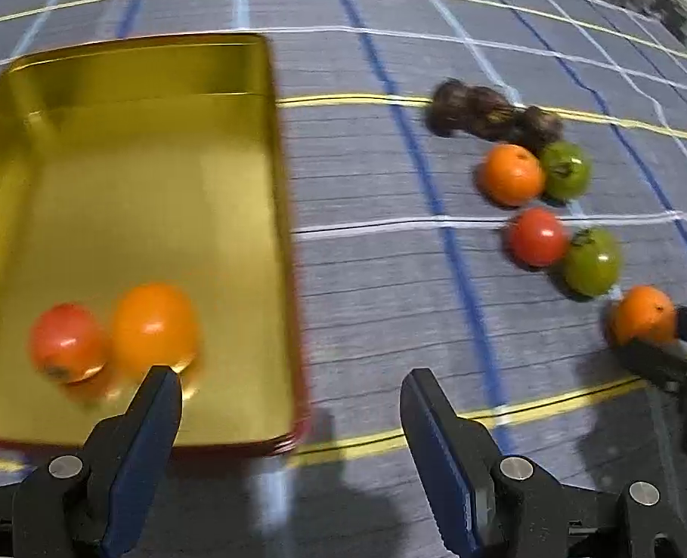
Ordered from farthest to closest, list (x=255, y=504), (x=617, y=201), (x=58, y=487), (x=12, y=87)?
(x=617, y=201)
(x=12, y=87)
(x=255, y=504)
(x=58, y=487)

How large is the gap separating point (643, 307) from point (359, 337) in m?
0.149

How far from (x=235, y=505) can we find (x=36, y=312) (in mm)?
129

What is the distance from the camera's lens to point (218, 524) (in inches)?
6.12

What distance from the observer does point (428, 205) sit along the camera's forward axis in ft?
0.843

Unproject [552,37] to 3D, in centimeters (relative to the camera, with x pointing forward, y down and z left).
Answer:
(42.9, -26.1, -24.1)

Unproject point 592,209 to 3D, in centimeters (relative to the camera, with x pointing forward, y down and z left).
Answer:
(28.0, -4.4, -17.0)

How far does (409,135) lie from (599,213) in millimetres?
141

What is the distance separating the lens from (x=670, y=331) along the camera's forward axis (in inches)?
7.68

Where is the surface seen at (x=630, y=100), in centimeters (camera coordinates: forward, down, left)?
(38.5, -17.5, -30.1)

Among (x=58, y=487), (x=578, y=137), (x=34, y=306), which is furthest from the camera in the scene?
(x=578, y=137)

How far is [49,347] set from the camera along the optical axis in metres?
0.152

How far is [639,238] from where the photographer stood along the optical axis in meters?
0.274

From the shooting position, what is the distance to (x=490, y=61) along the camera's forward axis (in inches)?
14.38

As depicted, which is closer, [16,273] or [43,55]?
[16,273]

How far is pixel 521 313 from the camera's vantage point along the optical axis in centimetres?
22.7

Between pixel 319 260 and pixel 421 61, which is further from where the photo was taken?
pixel 421 61

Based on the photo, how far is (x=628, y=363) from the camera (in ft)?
0.655

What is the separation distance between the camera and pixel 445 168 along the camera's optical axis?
0.276m

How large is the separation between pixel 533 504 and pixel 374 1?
0.460 m

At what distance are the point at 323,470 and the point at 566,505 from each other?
0.121 metres

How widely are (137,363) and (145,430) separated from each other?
0.086 meters

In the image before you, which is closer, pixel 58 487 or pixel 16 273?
pixel 58 487
